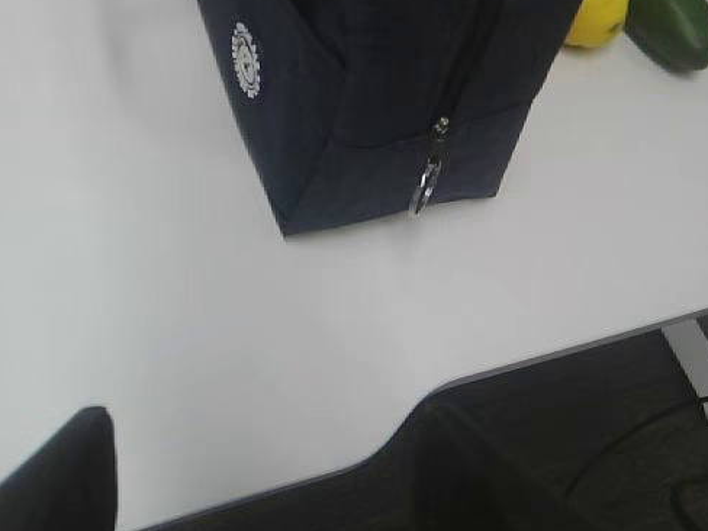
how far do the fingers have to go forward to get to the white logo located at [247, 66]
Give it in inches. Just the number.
9.6
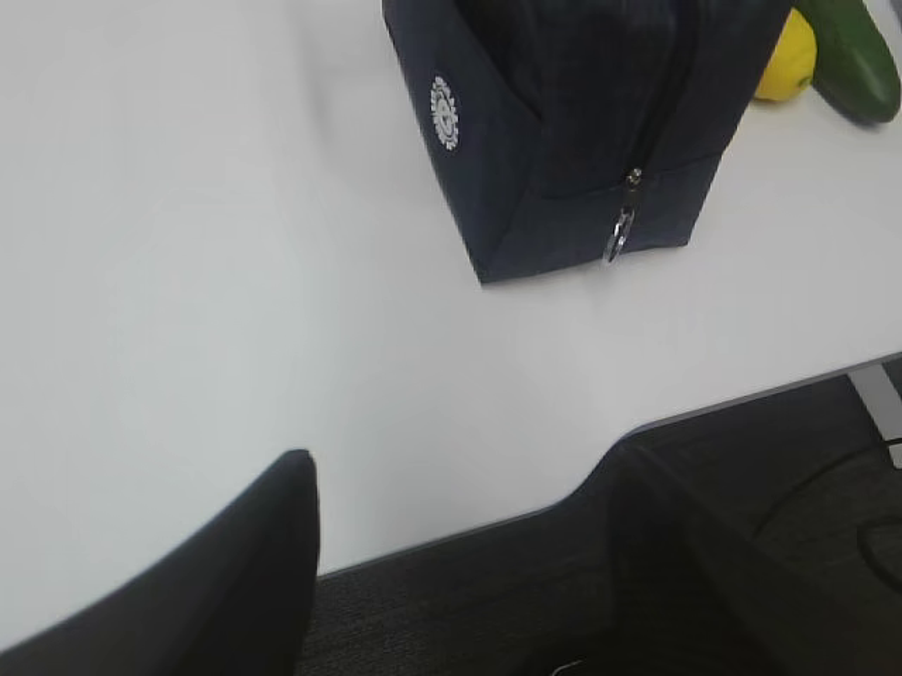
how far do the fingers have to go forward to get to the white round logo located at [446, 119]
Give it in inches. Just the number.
9.6
